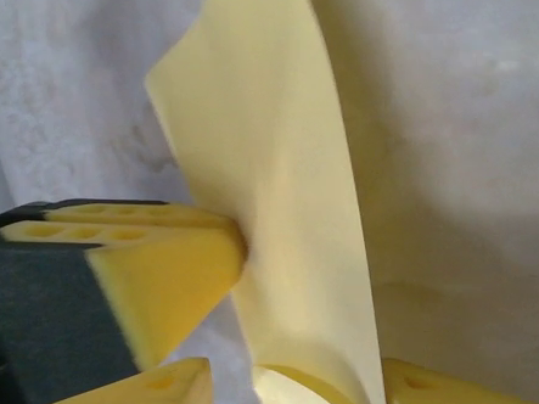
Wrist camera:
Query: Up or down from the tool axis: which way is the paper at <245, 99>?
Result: up
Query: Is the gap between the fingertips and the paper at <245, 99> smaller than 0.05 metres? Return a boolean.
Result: false
